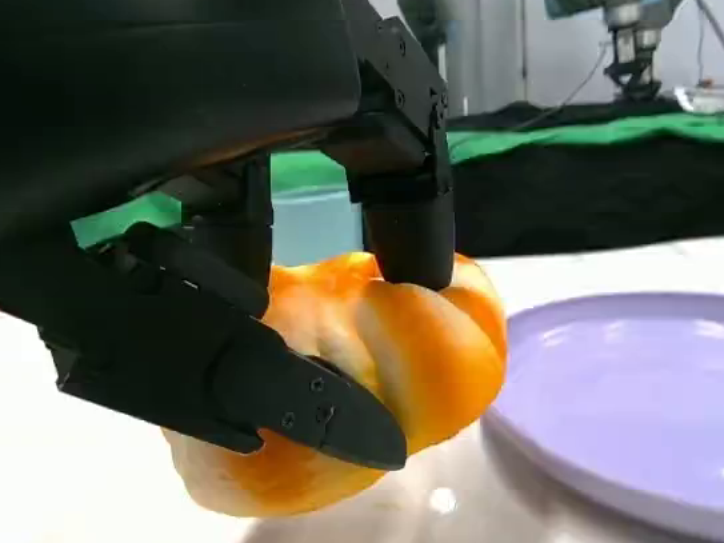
closer to camera (the spot at (550,451) vs the spot at (656,92)): the spot at (550,451)
depth at the spot at (599,143): 0.770 m
measured depth of the spot at (486,19): 1.961 m
